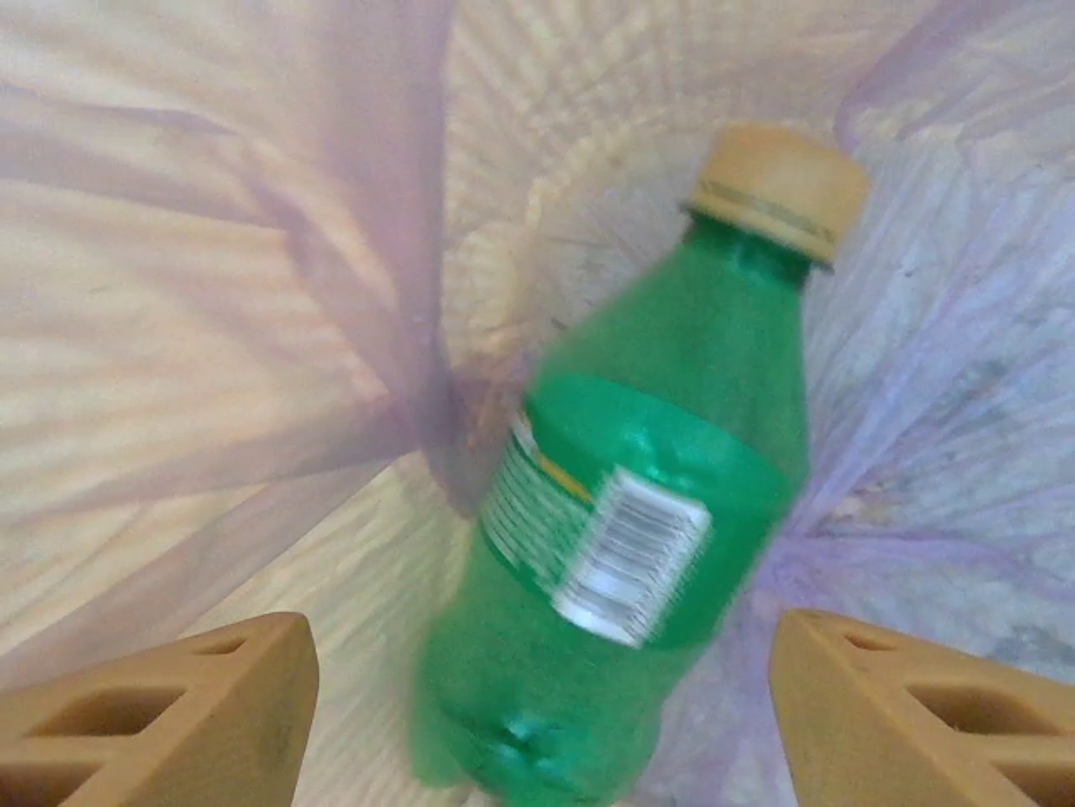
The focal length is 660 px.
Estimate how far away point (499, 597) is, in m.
0.14
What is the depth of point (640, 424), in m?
0.12
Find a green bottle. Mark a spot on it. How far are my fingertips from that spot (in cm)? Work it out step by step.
Where the fingertips would meet: at (543, 643), depth ≈ 9.4 cm
Green bottle: at (639, 506), depth ≈ 12.1 cm
Forward = object depth − fingertip depth = 12.1 − 9.4 = 2.7 cm
Right of the fingertips ≈ 1.8 cm
Down from the fingertips ≈ -1.5 cm
Total distance = √(forward² + right² + down²) = √(2.7² + 1.8² + (-1.5)²) = 3.6 cm
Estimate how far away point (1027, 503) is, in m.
0.16
